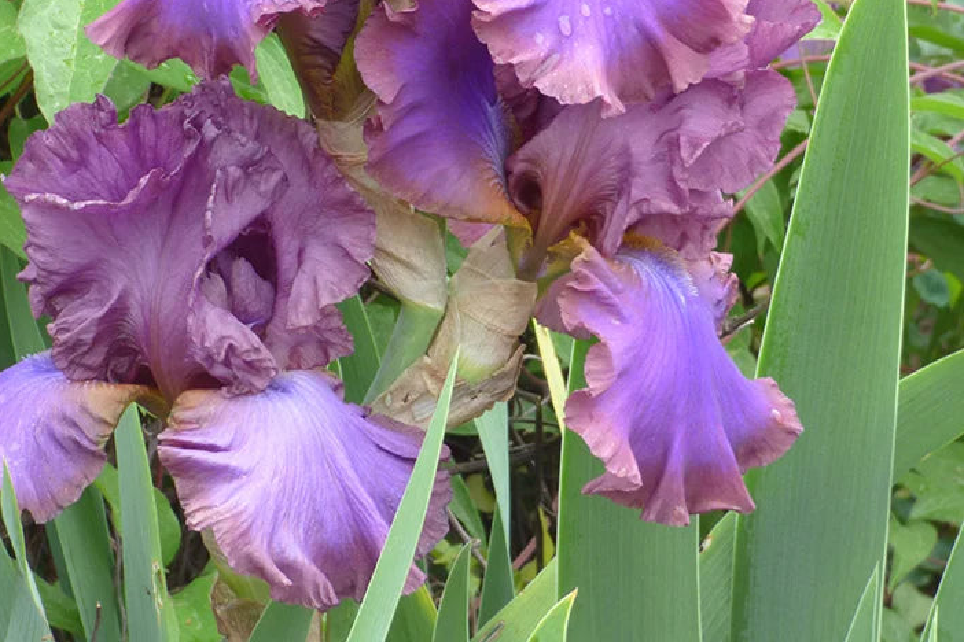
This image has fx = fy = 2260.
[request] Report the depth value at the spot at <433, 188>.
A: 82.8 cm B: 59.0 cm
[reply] B
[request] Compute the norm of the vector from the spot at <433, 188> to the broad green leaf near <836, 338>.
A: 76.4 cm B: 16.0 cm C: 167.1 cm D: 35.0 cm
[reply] B
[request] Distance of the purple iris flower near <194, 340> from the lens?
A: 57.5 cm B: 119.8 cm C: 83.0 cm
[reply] A
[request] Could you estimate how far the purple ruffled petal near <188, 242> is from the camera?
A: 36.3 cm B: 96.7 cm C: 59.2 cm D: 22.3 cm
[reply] C
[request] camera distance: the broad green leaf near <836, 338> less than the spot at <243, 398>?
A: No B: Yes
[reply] A
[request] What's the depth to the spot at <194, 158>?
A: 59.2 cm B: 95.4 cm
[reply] A
